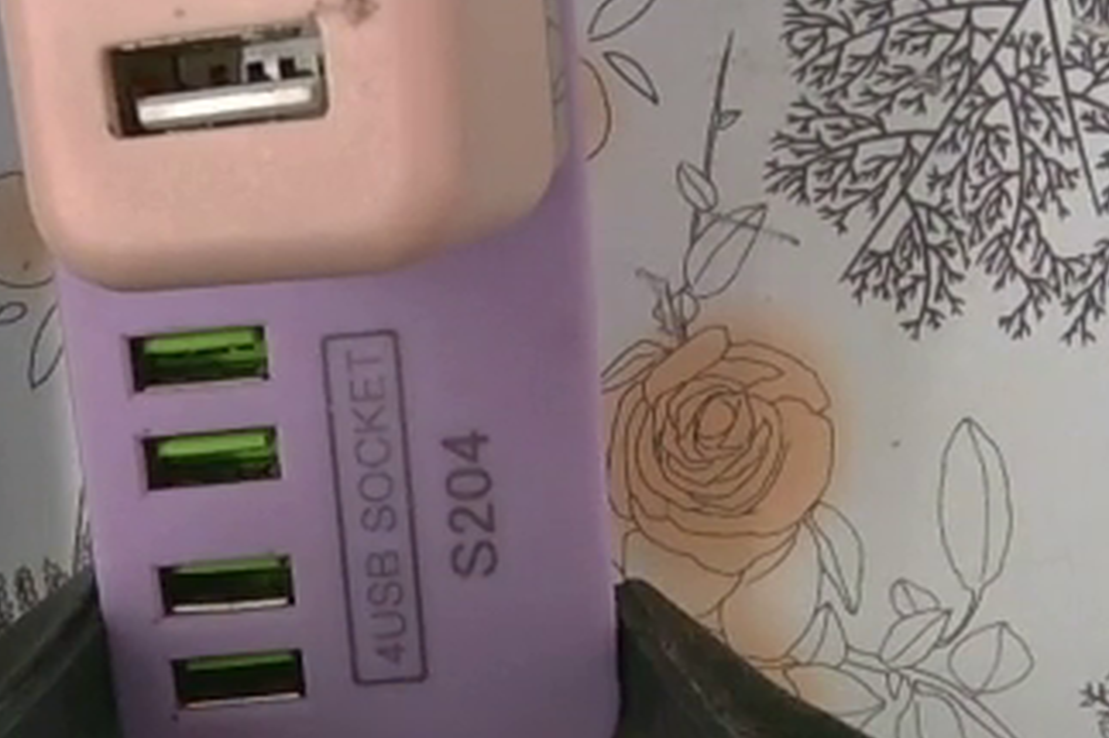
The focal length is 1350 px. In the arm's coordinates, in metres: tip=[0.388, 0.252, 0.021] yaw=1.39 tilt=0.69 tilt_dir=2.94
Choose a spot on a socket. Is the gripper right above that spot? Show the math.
Socket: at (386, 547)
Going straight down, the gripper lands at: (368, 604)
Error right in the picture ≈ 0.002 m
Error up in the picture ≈ 0.013 m
Picture right, in the arm's axes = (cos(yaw), sin(yaw)) = (cos(1.39), sin(1.39)) = (0.180, 0.984)
Picture up, in the arm's axes = (-sin(yaw), cos(yaw)) = (-0.984, 0.180)
Move = error right * picture right + error up * picture up = 0.002 * (0.180, 0.984) + 0.013 * (-0.984, 0.180) = (-0.012, 0.004) m
Goal = tip + move = (0.388, 0.252) + (-0.012, 0.004) = (0.376, 0.256) m
Length of the move = sqrt((-0.012)^2 + 0.004^2) = 0.013 m
Lined up (within 0.02 m)? 0.013 < 0.02, so yes
